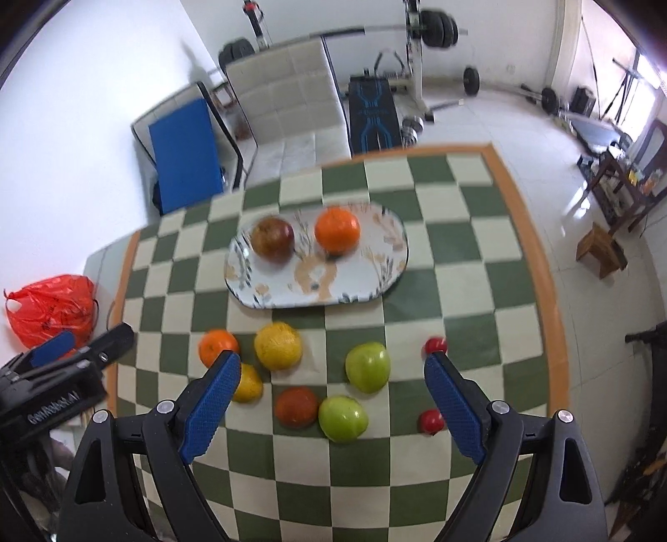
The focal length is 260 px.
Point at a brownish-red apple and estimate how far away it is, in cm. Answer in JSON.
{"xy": [273, 240], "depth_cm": 33.9}
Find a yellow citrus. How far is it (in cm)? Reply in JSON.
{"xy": [278, 345], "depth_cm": 29.0}
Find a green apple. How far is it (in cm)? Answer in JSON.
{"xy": [343, 418], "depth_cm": 25.6}
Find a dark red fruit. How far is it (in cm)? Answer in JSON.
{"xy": [297, 407], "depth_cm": 26.7}
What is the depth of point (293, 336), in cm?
30.7
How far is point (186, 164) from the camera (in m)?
0.816
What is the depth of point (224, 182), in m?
0.924
